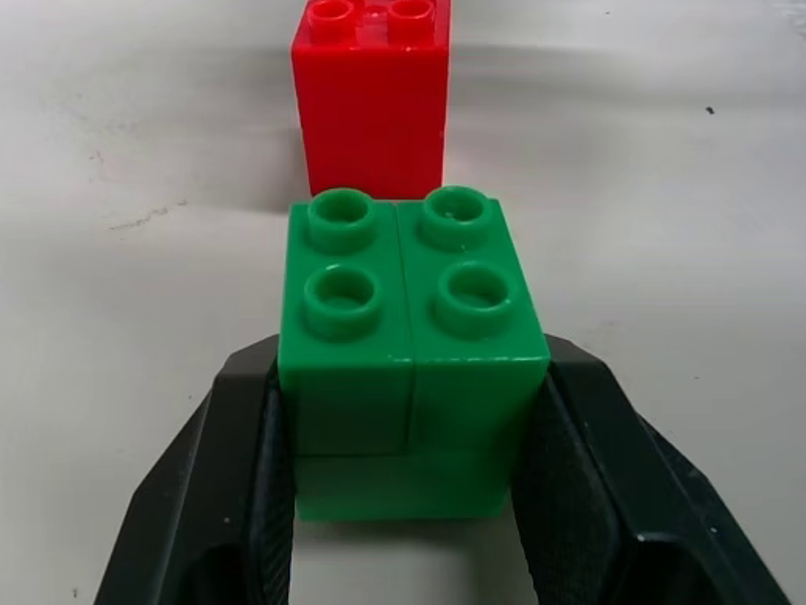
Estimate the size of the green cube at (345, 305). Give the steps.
Physical size ≈ 3.9 cm
Opposite edges: (345, 189), (345, 456)
Size in the image = 456 - 189 = 267 px
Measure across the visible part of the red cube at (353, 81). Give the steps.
Physical size ≈ 3.1 cm
Opposite edges: (295, 81), (446, 81)
Size in the image = 446 - 295 = 151 px
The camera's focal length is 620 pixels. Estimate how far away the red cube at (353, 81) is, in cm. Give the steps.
Depth = focal length * physical size / size in the image = 620 * 3.1 / 151 = 12.7 cm
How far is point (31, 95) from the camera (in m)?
0.18
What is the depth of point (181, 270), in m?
0.13
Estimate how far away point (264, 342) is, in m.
0.09
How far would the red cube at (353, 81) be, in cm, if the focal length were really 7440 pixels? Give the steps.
Depth = focal length * physical size / size in the image = 7440 * 3.1 / 151 = 152.7 cm
